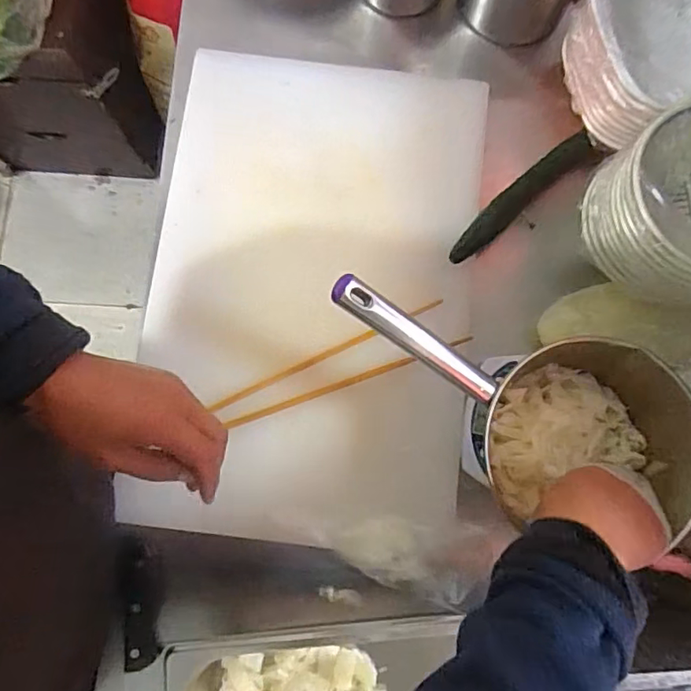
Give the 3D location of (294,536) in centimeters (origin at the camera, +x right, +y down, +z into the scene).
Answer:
(-5.1, 19.3, 55.1)

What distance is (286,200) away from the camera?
24.40 inches

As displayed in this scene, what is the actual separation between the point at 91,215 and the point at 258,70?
962 mm

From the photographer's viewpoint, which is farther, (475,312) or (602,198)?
(475,312)

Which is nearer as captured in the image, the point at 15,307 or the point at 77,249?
the point at 15,307

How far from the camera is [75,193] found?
4.679ft

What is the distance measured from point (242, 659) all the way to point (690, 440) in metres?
0.47

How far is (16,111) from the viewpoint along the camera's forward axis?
3.818 feet

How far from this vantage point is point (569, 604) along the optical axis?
11.96 inches

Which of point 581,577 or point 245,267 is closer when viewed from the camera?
point 581,577

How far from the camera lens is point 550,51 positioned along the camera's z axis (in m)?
0.70

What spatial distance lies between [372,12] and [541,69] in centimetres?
23.4

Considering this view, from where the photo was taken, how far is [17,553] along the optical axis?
520mm

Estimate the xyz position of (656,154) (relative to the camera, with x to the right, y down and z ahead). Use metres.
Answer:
(0.302, -0.185, 0.529)

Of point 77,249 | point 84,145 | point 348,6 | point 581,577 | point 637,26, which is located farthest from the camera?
point 77,249

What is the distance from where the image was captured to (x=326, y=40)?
0.75 m

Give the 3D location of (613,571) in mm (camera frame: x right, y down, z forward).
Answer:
(155, 131, 315)

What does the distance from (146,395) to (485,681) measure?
263mm

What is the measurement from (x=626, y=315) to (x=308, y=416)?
34.7 centimetres

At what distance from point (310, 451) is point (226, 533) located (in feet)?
0.39

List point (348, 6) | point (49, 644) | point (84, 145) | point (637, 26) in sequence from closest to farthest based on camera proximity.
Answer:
1. point (49, 644)
2. point (637, 26)
3. point (348, 6)
4. point (84, 145)

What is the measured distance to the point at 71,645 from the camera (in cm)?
53.1

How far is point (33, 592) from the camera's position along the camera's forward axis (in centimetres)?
52.3
